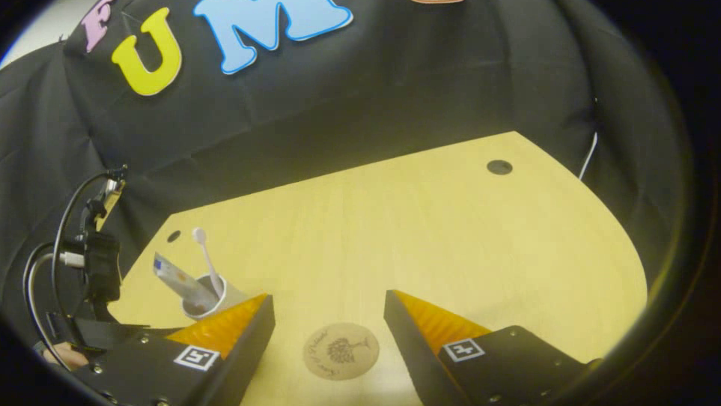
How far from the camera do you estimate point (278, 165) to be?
62.2cm

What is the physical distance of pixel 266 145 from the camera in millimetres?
585

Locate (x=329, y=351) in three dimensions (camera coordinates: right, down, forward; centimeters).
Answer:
(-2.7, 19.9, 23.1)

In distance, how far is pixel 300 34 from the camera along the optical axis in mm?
385

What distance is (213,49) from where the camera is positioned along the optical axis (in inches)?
15.94

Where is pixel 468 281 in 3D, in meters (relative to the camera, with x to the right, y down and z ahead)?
(0.141, 0.112, 0.271)

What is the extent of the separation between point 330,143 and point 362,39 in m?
0.297

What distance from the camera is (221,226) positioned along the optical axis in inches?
21.00

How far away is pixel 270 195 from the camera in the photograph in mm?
598

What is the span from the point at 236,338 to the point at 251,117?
1.953 feet

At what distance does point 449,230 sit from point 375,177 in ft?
0.780

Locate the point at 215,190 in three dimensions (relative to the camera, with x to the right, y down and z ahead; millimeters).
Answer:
(-466, -43, 675)

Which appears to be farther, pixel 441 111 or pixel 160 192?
pixel 160 192

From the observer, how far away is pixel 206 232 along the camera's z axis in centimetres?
52.4

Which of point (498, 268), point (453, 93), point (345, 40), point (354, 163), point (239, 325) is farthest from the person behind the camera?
point (354, 163)

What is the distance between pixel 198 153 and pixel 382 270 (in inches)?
25.32

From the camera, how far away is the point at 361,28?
0.371 m

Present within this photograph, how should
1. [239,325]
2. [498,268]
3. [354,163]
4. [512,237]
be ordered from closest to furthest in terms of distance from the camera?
[239,325] < [498,268] < [512,237] < [354,163]

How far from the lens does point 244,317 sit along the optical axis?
0.106 metres

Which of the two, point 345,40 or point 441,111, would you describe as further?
point 441,111

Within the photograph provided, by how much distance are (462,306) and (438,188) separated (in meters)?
0.260

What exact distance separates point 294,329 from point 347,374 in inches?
4.06

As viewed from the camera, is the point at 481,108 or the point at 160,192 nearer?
the point at 481,108
